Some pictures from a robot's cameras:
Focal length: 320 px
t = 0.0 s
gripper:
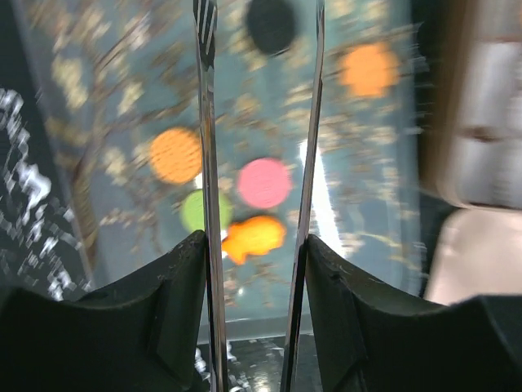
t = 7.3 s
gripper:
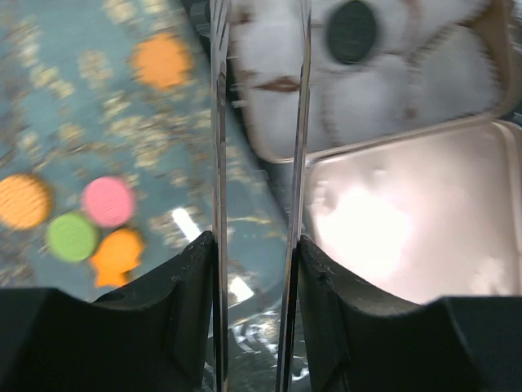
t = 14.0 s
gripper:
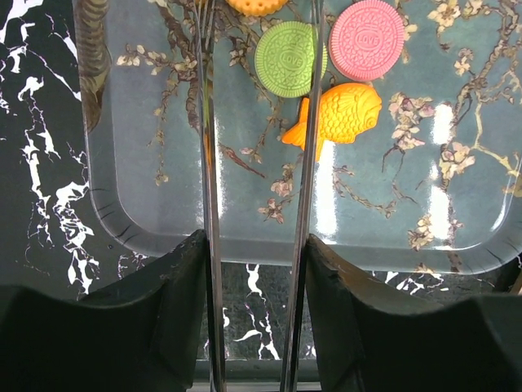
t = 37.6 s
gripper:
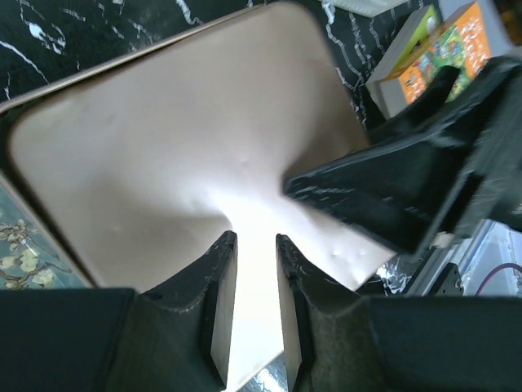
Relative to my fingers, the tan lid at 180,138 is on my left.
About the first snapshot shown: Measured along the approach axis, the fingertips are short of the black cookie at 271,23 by 188 millimetres.
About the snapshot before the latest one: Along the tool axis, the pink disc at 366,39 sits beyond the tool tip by 116 millimetres.
